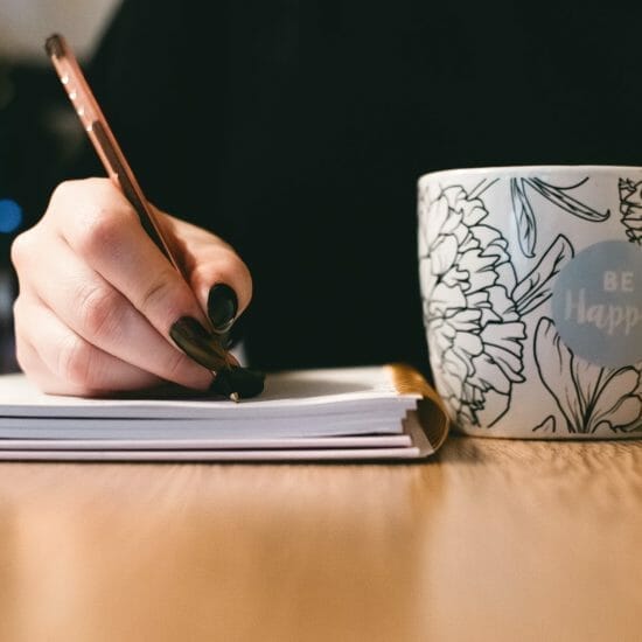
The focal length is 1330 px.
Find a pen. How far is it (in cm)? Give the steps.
Location: (132, 192)
Edge pixels: (48, 37), (244, 395)
Size in the image = √((244 - 48)² + (395 - 37)²) = 408 px
True size ≈ 13.5 cm
Distance = focal length × true size / size in the image = 1330 × 13.5 / 408 = 44.0 cm
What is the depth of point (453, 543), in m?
0.336
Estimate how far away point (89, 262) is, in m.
0.430
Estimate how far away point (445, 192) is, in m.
0.435
